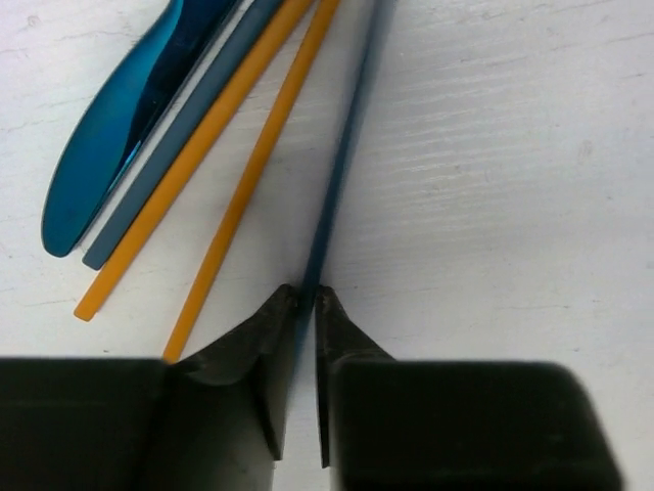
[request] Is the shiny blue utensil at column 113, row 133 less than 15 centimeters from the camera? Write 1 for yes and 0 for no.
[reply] 1
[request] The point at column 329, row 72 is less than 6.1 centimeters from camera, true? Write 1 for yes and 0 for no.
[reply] 0
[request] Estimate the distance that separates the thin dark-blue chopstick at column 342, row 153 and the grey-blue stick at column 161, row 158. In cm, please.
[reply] 5.5
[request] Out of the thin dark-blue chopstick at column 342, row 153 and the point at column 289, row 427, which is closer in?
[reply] thin dark-blue chopstick at column 342, row 153
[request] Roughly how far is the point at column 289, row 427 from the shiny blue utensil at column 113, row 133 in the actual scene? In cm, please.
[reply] 15.0
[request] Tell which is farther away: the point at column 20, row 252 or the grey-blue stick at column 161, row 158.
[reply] point at column 20, row 252
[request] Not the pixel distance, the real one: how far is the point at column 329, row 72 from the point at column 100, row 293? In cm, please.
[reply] 11.6
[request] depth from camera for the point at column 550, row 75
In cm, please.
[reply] 10.6
